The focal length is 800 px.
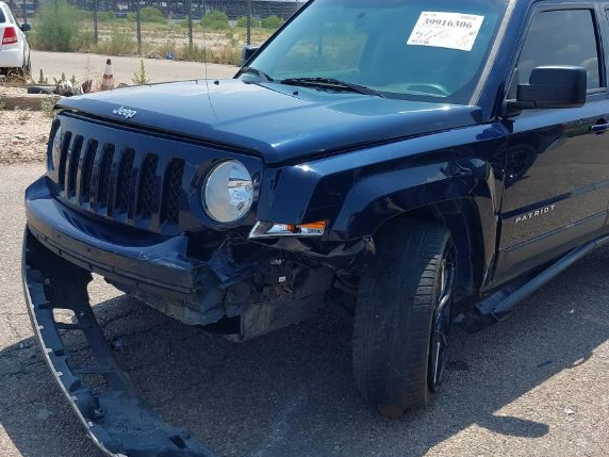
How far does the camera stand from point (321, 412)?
355cm

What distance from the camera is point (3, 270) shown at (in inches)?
201

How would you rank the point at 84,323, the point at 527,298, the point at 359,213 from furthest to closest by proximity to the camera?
the point at 527,298, the point at 84,323, the point at 359,213

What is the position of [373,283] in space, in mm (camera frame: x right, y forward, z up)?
(281, 3265, -225)

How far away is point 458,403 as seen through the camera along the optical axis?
3.69 meters

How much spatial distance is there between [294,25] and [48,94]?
7445 millimetres

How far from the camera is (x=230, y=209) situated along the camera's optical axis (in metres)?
2.95

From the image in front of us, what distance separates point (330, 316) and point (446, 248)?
1211mm

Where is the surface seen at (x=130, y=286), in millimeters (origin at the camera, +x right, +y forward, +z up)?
(-678, 3135, -223)

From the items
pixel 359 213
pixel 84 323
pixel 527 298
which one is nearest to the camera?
pixel 359 213

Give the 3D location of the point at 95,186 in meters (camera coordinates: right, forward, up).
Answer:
(-0.89, 3.40, 0.18)

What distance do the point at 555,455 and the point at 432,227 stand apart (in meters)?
1.05

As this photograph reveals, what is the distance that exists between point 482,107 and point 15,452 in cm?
246

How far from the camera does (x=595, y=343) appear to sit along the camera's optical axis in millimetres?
4409

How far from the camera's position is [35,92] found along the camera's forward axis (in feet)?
37.2

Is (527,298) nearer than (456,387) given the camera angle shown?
No

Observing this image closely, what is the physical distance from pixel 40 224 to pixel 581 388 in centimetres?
265

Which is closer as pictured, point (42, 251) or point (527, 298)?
point (42, 251)

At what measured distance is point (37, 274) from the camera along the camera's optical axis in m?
3.74

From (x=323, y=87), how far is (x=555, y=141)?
47.7 inches

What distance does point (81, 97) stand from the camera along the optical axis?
12.4 ft

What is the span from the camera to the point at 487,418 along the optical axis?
3.56m

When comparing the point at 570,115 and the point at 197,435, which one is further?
the point at 570,115
